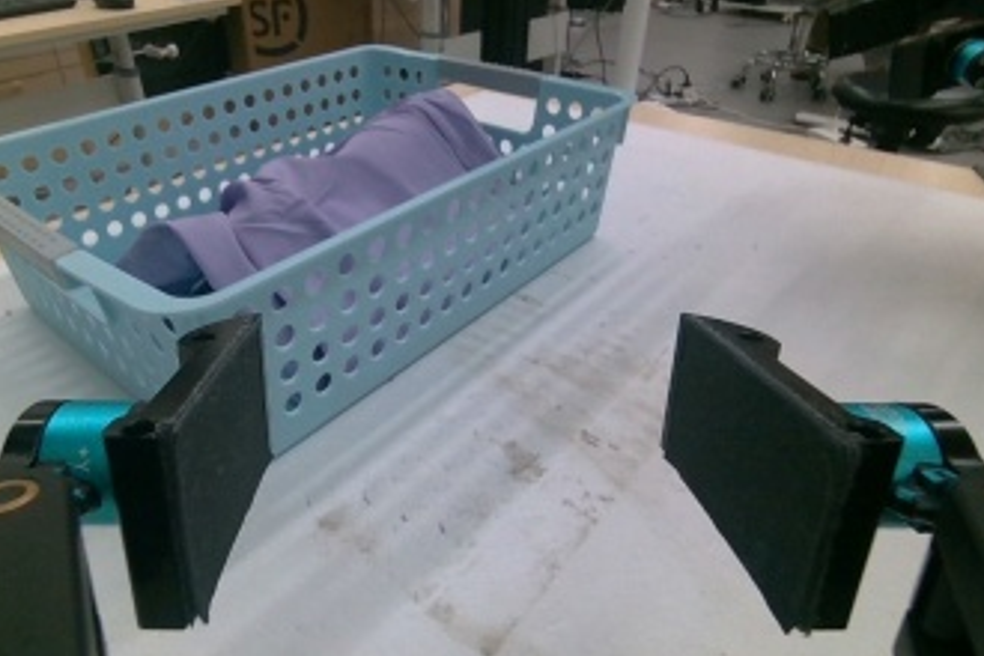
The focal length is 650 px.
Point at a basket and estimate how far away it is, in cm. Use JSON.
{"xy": [362, 302], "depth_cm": 24.7}
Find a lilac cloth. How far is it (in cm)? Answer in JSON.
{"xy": [421, 144], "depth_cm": 35.7}
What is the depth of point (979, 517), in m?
0.06
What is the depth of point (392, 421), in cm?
26.9
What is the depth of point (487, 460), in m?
0.25
